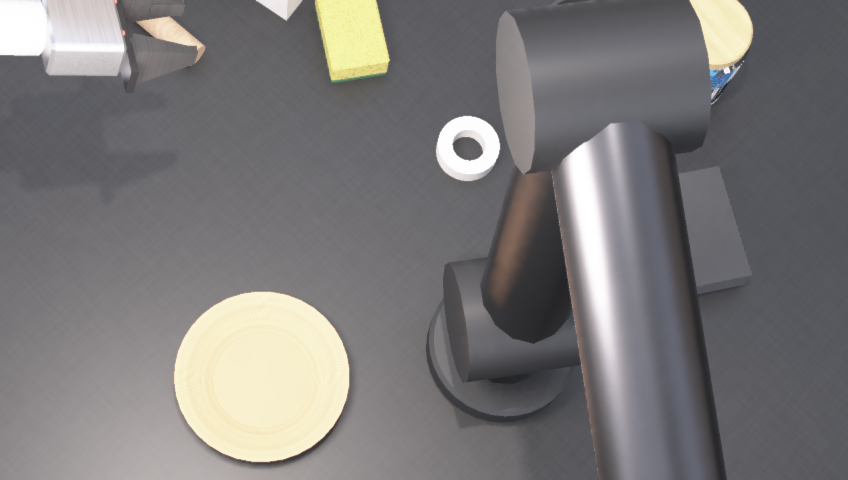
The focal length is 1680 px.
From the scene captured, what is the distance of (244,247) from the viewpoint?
1559 mm

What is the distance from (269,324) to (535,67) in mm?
582

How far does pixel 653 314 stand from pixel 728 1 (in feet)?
2.02

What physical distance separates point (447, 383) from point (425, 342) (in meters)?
0.06

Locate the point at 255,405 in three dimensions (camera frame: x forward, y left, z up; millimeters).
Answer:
(1510, 152, -149)

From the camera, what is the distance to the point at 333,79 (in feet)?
5.28

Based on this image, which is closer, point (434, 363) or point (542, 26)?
point (542, 26)

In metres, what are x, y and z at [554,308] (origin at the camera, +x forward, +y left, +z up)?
(1.324, -0.103, -0.054)

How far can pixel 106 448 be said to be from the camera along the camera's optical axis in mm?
1488

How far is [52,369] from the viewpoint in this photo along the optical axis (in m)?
1.51

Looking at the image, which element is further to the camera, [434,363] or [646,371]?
[434,363]

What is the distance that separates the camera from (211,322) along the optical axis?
1.52 metres

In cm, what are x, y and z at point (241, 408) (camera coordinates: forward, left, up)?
(150.8, 16.4, -15.1)

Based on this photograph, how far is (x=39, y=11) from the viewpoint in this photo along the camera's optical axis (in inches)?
49.67

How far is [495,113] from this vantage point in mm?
1626

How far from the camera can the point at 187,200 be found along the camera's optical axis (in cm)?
156.8

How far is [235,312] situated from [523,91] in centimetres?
55.8

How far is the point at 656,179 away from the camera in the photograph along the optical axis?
1.04 m

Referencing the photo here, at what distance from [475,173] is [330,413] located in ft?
0.88

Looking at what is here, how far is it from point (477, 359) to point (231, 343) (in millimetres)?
261

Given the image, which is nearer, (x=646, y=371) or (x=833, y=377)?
(x=646, y=371)
